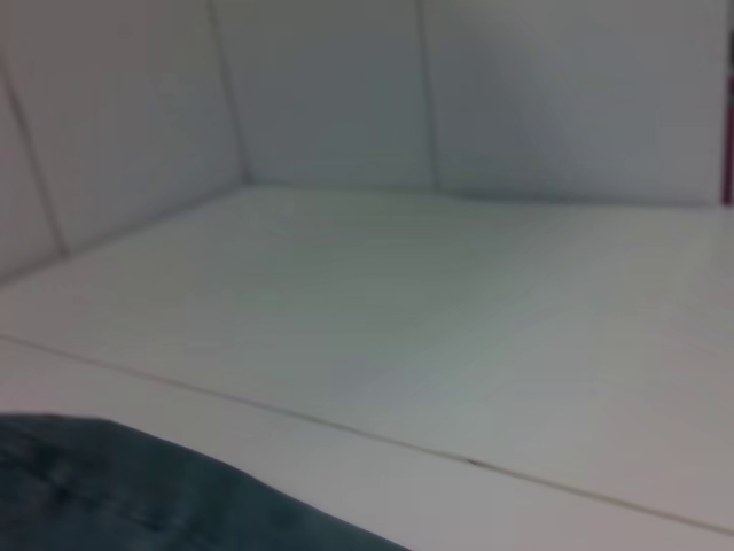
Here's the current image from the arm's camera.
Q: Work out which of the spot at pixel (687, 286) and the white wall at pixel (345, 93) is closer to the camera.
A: the spot at pixel (687, 286)
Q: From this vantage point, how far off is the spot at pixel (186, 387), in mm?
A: 593 millimetres
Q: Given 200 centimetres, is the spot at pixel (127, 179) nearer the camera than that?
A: yes
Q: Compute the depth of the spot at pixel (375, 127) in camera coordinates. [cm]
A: 107.5 centimetres
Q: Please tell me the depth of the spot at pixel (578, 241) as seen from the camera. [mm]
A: 823 millimetres
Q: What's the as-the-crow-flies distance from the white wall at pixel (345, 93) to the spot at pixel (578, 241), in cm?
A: 45.2 centimetres
